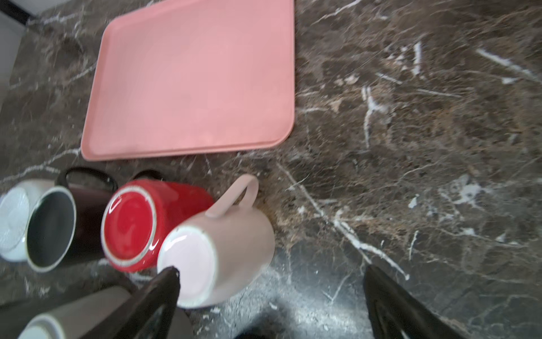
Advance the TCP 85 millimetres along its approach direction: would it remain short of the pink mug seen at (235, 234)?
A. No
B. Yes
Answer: A. No
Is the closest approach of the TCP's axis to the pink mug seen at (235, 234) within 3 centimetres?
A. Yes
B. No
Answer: B. No
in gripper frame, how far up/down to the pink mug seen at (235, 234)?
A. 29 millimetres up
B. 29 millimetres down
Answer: B. 29 millimetres down
